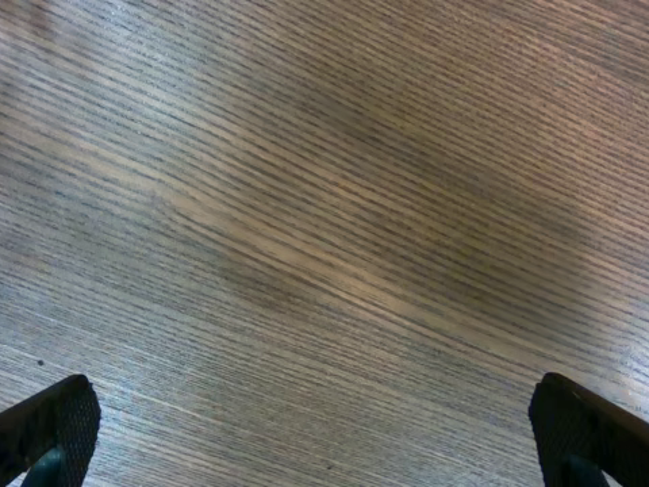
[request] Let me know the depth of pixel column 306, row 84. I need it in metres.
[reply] The depth is 0.135 metres.
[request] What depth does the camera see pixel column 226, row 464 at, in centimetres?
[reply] About 15.0 centimetres from the camera.
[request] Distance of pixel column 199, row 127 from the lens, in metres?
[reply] Approximately 0.136 metres.
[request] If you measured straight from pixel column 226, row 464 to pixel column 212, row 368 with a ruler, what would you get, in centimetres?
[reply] About 3.5 centimetres.
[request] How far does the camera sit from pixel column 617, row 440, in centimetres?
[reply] The camera is 7.0 centimetres from pixel column 617, row 440.
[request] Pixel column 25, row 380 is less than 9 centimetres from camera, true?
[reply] No.
